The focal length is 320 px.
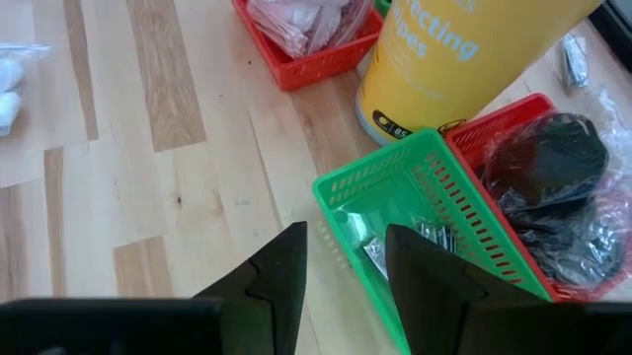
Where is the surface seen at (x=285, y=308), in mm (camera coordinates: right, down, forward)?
(-7, 29, 71)

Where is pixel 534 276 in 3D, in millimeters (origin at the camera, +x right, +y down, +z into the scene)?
(153, 69, 222)

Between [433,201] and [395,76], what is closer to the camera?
[395,76]

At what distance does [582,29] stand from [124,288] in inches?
22.64

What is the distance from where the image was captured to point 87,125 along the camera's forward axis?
0.284m

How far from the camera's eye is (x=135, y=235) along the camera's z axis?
0.843ft

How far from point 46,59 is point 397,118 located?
33.1cm

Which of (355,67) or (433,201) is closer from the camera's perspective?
(433,201)

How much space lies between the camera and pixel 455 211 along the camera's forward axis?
26.5cm

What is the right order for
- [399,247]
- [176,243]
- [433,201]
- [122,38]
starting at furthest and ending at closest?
[122,38] > [433,201] > [176,243] > [399,247]

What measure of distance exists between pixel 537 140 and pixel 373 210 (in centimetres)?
14.3

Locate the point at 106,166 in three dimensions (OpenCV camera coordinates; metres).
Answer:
(-0.180, -0.011, 0.273)

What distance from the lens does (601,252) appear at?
23.4cm

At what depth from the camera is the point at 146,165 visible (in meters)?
0.278

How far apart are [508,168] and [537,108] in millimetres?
70

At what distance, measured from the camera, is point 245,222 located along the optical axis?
0.270 m

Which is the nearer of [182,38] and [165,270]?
[165,270]

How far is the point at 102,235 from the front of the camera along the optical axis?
0.254 m

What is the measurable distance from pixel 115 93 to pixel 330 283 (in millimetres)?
262

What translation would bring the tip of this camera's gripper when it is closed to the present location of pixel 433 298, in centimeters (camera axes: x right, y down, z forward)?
(1.6, 0.8, -3.7)

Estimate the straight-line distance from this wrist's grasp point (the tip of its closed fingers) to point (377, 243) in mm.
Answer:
162

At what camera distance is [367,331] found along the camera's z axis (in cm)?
25.2

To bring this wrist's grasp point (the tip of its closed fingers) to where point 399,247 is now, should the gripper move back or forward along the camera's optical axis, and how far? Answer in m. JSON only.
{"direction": "back", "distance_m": 0.019}

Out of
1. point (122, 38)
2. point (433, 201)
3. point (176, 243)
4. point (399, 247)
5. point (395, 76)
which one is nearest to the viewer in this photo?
point (399, 247)

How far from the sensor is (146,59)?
0.314 meters

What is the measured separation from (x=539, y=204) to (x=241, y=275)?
248 mm

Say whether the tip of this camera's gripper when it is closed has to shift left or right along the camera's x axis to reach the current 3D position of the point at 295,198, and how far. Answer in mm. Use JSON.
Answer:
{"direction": "left", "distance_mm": 28}
